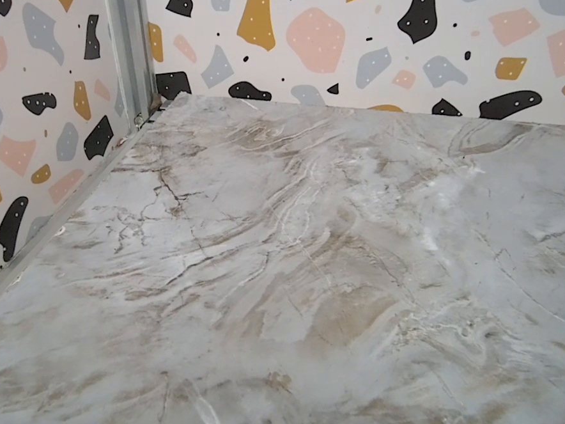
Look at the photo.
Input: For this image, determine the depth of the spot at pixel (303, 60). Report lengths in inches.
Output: Somewhere near 18.7 inches.
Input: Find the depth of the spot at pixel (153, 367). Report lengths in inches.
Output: It's 8.7 inches away.
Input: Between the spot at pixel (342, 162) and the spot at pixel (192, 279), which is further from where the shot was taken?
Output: That would be the spot at pixel (342, 162).
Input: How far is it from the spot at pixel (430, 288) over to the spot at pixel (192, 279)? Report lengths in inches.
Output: roughly 5.7 inches
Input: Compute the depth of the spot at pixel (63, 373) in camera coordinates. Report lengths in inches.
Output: 8.4 inches from the camera.
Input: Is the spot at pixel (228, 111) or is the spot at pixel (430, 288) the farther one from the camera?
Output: The spot at pixel (228, 111) is further away.
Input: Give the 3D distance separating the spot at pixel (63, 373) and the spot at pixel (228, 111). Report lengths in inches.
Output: approx 12.4 inches
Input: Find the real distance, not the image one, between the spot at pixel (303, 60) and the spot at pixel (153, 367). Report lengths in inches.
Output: Straight line: 13.8 inches.
